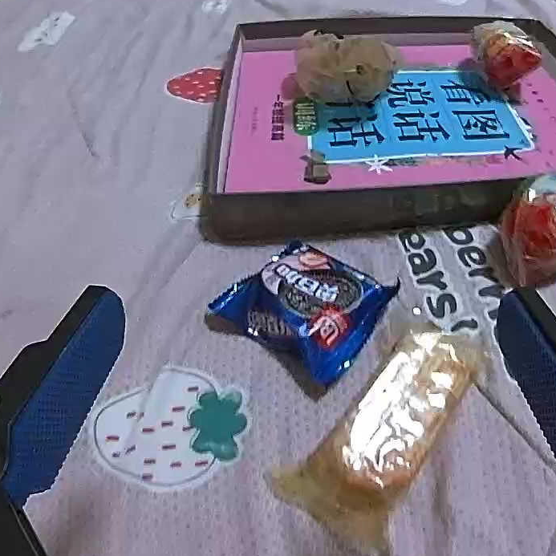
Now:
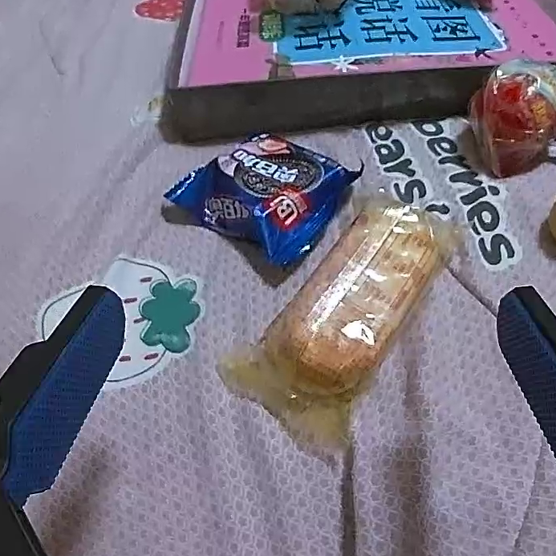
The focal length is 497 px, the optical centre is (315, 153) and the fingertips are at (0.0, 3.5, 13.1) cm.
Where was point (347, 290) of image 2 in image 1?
[386, 414]
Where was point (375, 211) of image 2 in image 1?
[412, 338]
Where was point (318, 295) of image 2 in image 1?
[361, 421]
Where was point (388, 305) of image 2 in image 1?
[424, 427]
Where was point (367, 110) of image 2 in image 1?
[401, 217]
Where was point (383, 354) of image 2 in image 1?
[417, 471]
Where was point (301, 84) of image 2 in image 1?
[338, 194]
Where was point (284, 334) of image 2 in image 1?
[330, 457]
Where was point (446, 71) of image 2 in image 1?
[478, 183]
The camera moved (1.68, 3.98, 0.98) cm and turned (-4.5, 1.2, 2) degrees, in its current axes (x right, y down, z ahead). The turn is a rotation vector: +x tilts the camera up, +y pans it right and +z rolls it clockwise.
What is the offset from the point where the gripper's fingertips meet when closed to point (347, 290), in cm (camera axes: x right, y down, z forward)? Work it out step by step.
Match in image 1: (386, 414)
Lens distortion: too large to triangulate
Estimated depth ~ 17.5 cm
Right of the camera ~ 1.2 cm
Down from the camera ~ 5.0 cm
From the fingertips = (right, down, depth) - fingertips = (1.2, 5.0, 17.5) - (0.0, 3.5, 13.1) = (1.2, 1.5, 4.4) cm
Between the fingers? no
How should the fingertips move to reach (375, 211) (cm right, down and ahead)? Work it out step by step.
Match in image 1: (412, 338)
Lens distortion: too large to triangulate
Estimated depth ~ 20.3 cm
Right of the camera = (x - centre x) * depth / focal length = (375 - 315) * 20.3 / 497 = 2.5 cm
Down from the camera = (y - centre y) * depth / focal length = (211 - 153) * 20.3 / 497 = 2.4 cm
From the fingertips = (right, down, depth) - fingertips = (2.5, 2.4, 20.3) - (0.0, 3.5, 13.1) = (2.5, -1.1, 7.2) cm
Between the fingers? no
